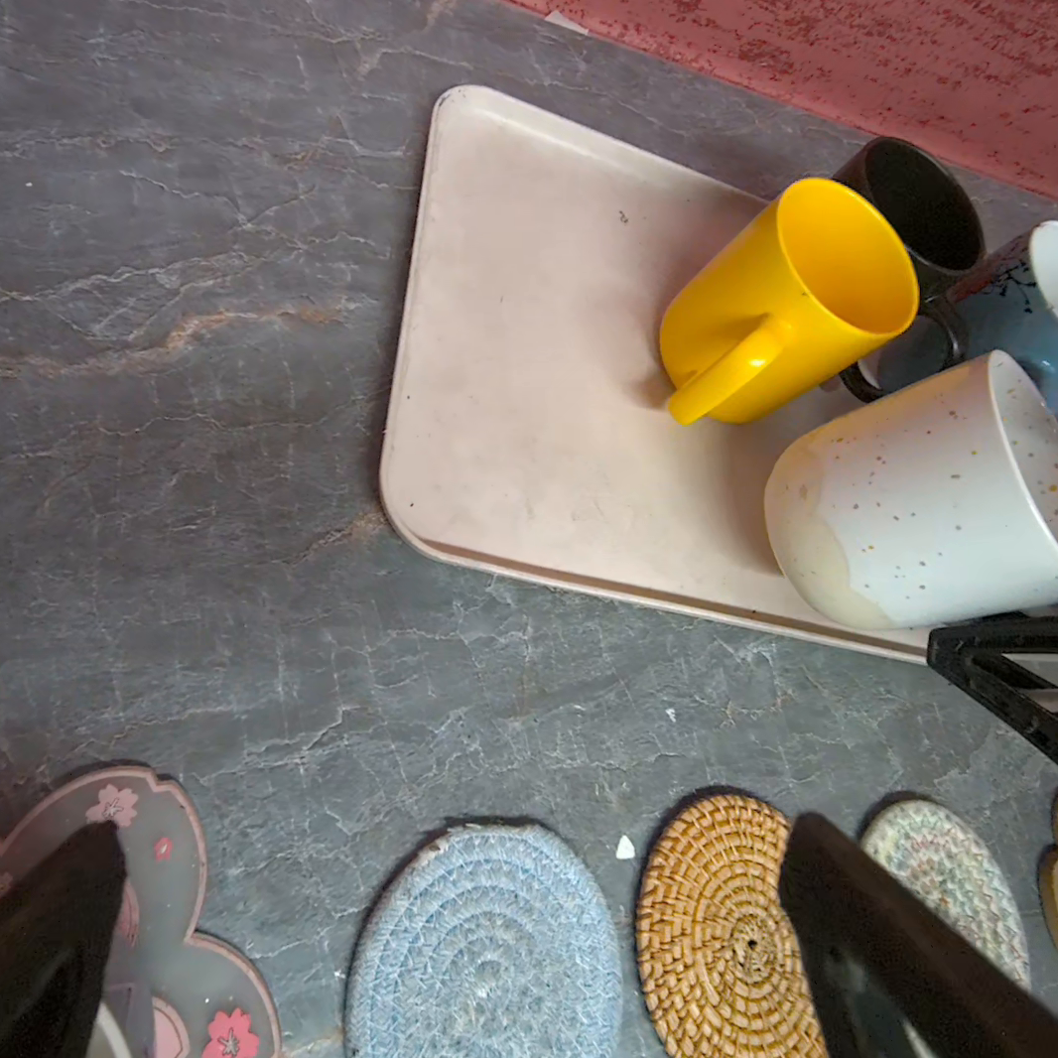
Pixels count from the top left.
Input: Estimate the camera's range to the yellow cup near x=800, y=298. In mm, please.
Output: 291 millimeters
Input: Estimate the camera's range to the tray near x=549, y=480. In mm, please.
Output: 329 millimeters
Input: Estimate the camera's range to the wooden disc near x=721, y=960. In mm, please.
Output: 276 millimeters
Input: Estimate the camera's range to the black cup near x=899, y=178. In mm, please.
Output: 370 millimeters
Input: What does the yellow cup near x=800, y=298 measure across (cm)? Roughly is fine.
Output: 8 centimeters
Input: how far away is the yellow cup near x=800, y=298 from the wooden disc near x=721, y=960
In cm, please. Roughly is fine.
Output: 26 centimeters
